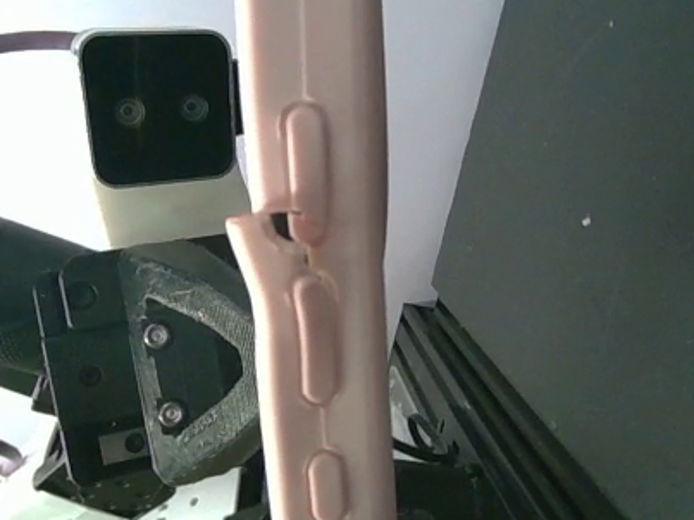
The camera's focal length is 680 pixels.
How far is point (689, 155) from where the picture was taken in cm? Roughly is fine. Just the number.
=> 30
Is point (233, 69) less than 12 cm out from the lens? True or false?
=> False.
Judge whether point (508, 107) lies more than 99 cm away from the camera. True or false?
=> False.
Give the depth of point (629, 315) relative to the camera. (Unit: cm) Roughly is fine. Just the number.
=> 32
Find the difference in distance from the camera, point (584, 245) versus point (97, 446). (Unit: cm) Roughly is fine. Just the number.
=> 18
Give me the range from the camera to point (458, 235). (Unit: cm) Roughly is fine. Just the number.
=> 59
